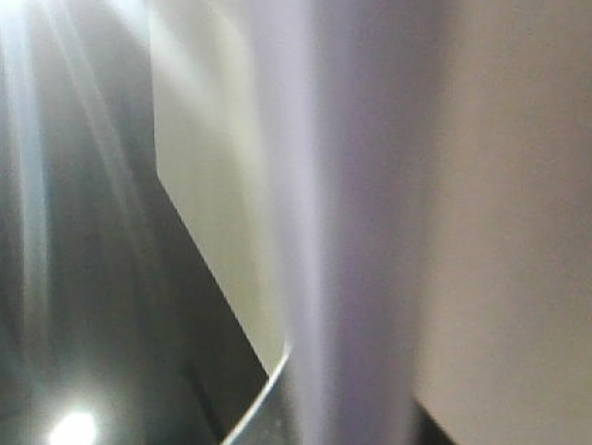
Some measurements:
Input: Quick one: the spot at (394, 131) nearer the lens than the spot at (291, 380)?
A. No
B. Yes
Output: A. No
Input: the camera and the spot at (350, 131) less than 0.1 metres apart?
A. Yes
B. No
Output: B. No
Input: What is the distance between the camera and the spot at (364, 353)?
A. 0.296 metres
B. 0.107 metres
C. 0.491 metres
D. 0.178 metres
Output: B. 0.107 metres
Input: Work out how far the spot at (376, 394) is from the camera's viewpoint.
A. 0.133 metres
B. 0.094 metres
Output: B. 0.094 metres
